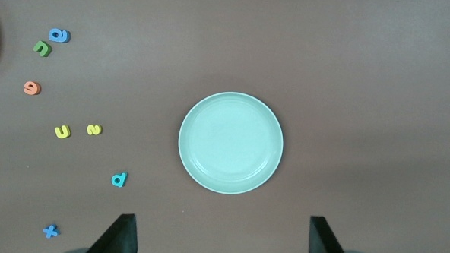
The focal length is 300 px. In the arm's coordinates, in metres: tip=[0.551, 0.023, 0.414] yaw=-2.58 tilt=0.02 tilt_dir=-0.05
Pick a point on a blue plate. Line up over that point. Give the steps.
Blue plate: pixel (230, 134)
Going straight down, the gripper lands at: (241, 124)
Gap right in the image: about -0.020 m
Gap up in the image: about -0.018 m
Image right, in the arm's axes = (cos(yaw), sin(yaw)) = (cos(-2.58), sin(-2.58)) = (-0.846, -0.533)
Image up, in the arm's axes = (-sin(yaw), cos(yaw)) = (0.533, -0.846)
Move = gap right * image right + gap up * image up = -0.020 * (-0.846, -0.533) + (-0.018) * (0.533, -0.846) = (0.007, 0.026) m
Target = tip + move = (0.551, 0.023) + (0.007, 0.026) = (0.558, 0.049) m
Distance to move = sqrt(0.007^2 + 0.026^2) = 0.027 m
Lined up before moving (within 0.02 m)? 0.027 >= 0.02, so no
